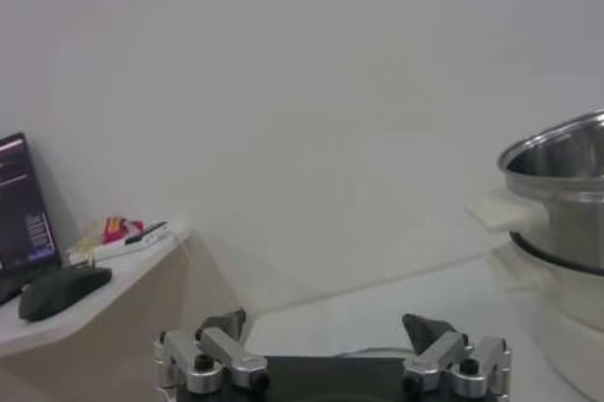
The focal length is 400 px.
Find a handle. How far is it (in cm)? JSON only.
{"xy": [505, 211], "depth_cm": 33.1}
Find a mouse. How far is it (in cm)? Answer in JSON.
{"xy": [59, 287], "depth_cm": 46.2}
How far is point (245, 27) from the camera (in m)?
0.629
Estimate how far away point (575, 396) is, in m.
0.376
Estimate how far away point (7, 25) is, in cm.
66.7
